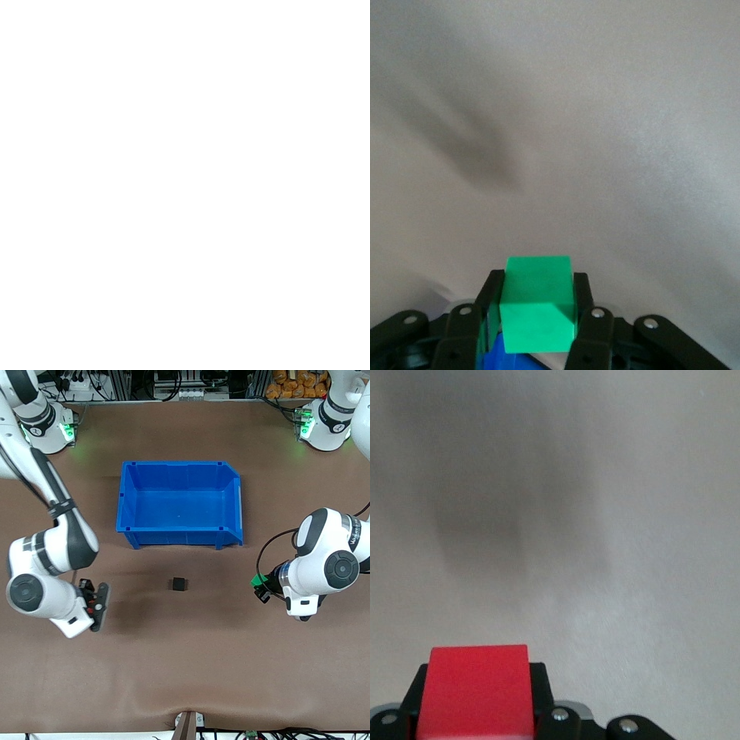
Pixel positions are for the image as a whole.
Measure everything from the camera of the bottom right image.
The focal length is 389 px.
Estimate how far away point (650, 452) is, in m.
0.227
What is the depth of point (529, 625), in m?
0.249
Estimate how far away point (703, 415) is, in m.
0.221
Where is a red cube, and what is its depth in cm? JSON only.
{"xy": [477, 690], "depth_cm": 12.4}
